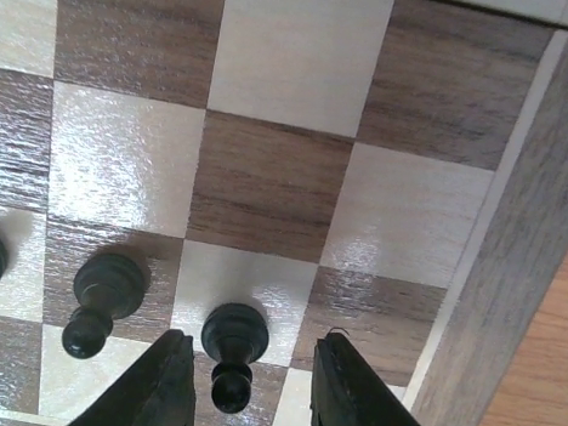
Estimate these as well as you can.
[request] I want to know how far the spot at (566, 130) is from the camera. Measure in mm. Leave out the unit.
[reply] 99
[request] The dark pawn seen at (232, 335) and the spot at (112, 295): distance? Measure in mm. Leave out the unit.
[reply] 28
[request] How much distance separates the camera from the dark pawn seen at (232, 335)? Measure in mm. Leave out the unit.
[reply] 107
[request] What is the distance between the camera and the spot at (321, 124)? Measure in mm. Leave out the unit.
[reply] 96
